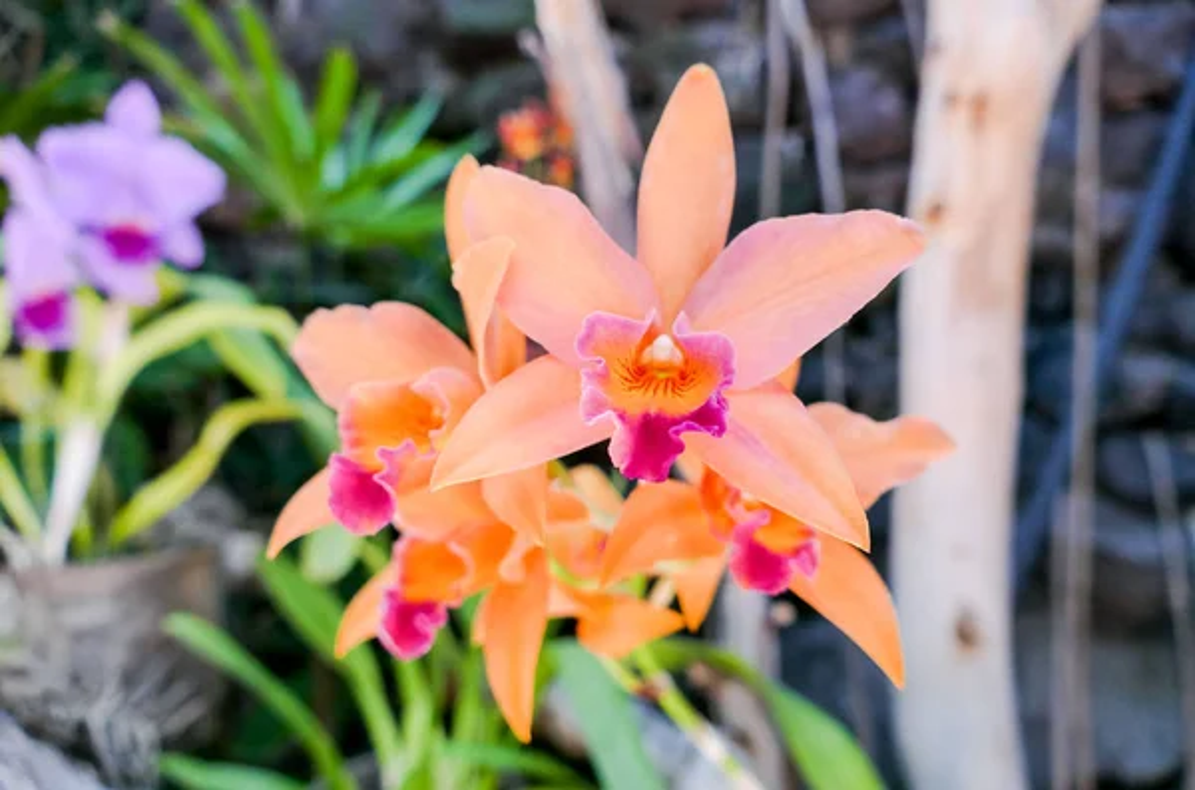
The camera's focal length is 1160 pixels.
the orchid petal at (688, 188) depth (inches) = 12.1
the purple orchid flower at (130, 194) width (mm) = 96
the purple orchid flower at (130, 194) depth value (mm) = 562
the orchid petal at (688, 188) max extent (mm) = 69
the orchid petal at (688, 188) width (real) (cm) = 2.5
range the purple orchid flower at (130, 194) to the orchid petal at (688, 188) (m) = 0.360
